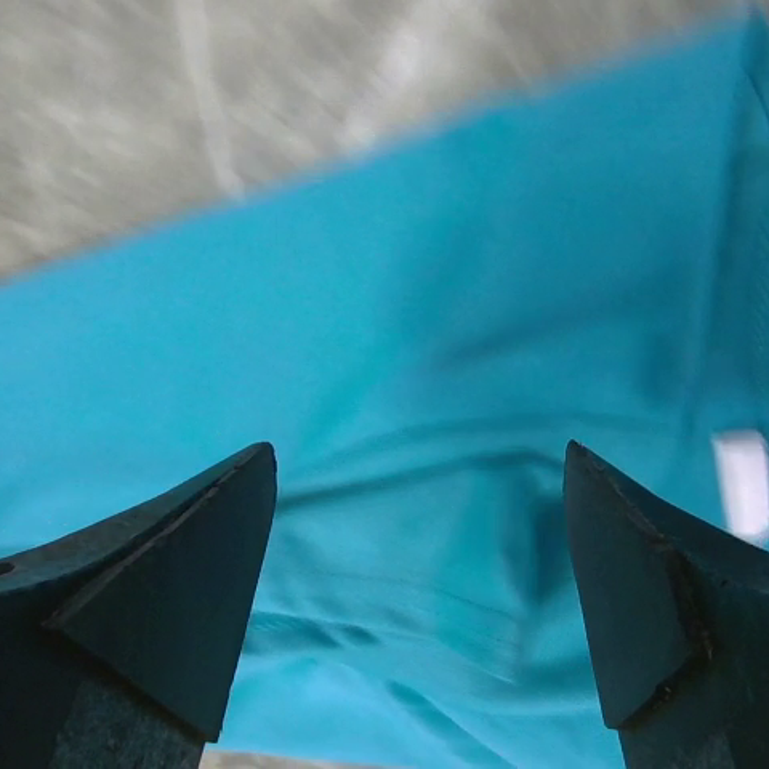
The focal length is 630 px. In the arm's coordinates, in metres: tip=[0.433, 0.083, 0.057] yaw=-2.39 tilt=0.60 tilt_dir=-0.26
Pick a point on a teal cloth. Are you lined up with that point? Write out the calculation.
Teal cloth: pixel (580, 263)
Going straight down, the gripper lands at: (468, 397)
Offset right in the image ≈ 0.028 m
Offset up in the image ≈ 0.041 m
Image right, in the arm's axes = (cos(yaw), sin(yaw)) = (cos(-2.39), sin(-2.39)) = (-0.731, -0.683)
Image up, in the arm's axes = (-sin(yaw), cos(yaw)) = (0.683, -0.731)
Move = offset right × image right + offset up × image up = 0.028 × (-0.731, -0.683) + 0.041 × (0.683, -0.731) = (0.008, -0.049) m
New position = tip + move = (0.433, 0.083) + (0.008, -0.049) = (0.441, 0.034) m
Distance to move = √(0.008² + (-0.049)²) = 0.050 m
Lined up (within 0.02 m)? 0.050 ≥ 0.02, so no
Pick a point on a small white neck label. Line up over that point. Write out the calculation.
Small white neck label: pixel (744, 479)
Going straight down, the gripper lands at: (468, 397)
Offset right in the image ≈ 0.076 m
Offset up in the image ≈ -0.012 m
Image right, in the arm's axes = (cos(yaw), sin(yaw)) = (cos(-2.39), sin(-2.39)) = (-0.731, -0.683)
Image up, in the arm's axes = (-sin(yaw), cos(yaw)) = (0.683, -0.731)
Move = offset right × image right + offset up × image up = 0.076 × (-0.731, -0.683) + (-0.012) × (0.683, -0.731) = (-0.064, -0.043) m
New position = tip + move = (0.433, 0.083) + (-0.064, -0.043) = (0.369, 0.040) m
Distance to move = √((-0.064)² + (-0.043)²) = 0.077 m
Lined up before the move (within 0.02 m)? 0.077 ≥ 0.02, so no
